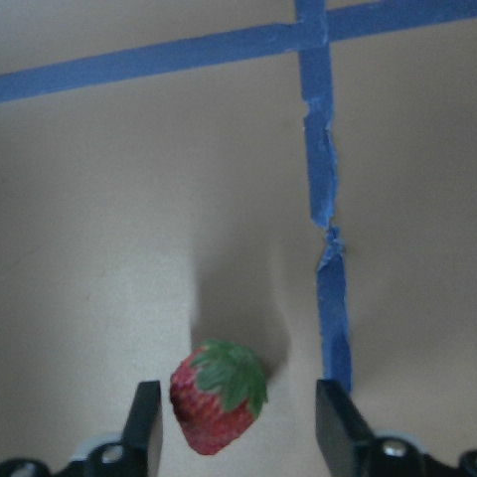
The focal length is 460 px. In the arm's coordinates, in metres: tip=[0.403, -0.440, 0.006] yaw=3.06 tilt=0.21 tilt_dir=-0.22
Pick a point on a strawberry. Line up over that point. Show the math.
Strawberry: pixel (220, 407)
Where the gripper would land: (238, 406)
Offset right in the picture ≈ -0.003 m
Offset up in the picture ≈ 0.008 m
Picture right, in the arm's axes = (cos(yaw), sin(yaw)) = (cos(3.06), sin(3.06)) = (-0.997, 0.082)
Picture up, in the arm's axes = (-sin(yaw), cos(yaw)) = (-0.082, -0.997)
Move = offset right · picture right + offset up · picture up = -0.003 · (-0.997, 0.082) + 0.008 · (-0.082, -0.997) = (0.002, -0.008) m
New position = tip + move = (0.403, -0.440) + (0.002, -0.008) = (0.405, -0.448) m
Length of the move = √(0.002² + (-0.008)²) = 0.008 m
Lined up to begin with (within 0.02 m)? 0.008 < 0.02, so yes
